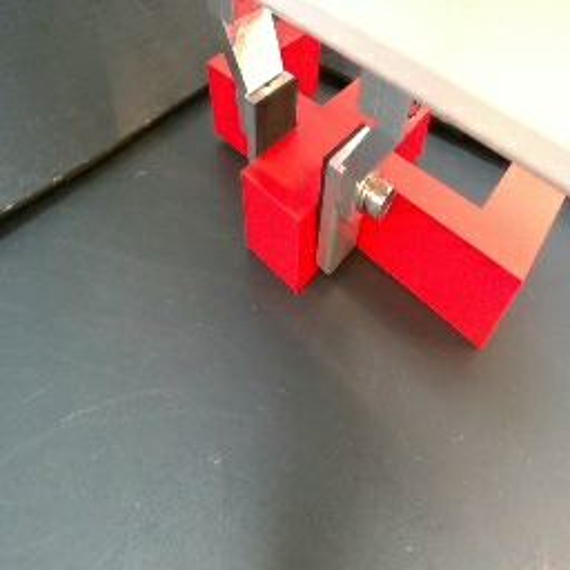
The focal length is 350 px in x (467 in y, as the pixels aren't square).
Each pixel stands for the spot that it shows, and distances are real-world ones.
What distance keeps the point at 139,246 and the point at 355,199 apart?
96 millimetres

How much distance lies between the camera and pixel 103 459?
108 mm

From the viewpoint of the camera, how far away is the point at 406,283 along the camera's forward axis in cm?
14.4

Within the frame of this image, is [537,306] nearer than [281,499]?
No

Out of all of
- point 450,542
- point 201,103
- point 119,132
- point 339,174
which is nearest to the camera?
point 450,542

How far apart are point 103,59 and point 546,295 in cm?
22.7

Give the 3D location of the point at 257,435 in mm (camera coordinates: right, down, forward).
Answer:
(-7, 36, 113)

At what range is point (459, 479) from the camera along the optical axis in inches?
4.17

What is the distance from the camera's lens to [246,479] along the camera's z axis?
10.5 centimetres

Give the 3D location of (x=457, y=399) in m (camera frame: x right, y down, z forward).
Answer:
(0.062, 0.029, 0.120)

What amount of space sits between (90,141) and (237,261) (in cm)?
9.4

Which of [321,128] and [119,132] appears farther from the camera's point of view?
[119,132]

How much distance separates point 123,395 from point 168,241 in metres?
0.058

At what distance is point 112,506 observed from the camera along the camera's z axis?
101 mm

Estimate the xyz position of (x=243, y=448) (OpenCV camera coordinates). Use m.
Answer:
(-0.011, 0.038, 0.110)

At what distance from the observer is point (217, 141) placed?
200 mm

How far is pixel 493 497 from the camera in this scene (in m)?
0.104

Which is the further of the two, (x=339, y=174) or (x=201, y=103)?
(x=201, y=103)

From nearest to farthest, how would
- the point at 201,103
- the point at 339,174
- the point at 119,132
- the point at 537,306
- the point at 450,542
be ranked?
the point at 450,542, the point at 339,174, the point at 537,306, the point at 119,132, the point at 201,103

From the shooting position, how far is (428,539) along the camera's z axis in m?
0.098

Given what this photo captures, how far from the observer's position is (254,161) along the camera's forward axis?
14.8 cm

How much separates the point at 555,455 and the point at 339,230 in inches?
3.55

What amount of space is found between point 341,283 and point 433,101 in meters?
0.083
